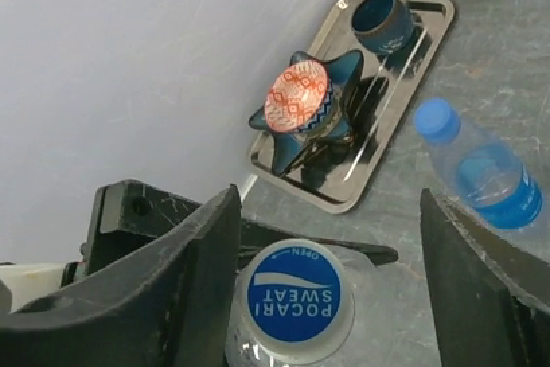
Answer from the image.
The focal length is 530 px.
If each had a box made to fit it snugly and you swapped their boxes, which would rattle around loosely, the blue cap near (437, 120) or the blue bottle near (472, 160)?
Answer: the blue cap
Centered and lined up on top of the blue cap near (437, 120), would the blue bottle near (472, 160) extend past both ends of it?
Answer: yes
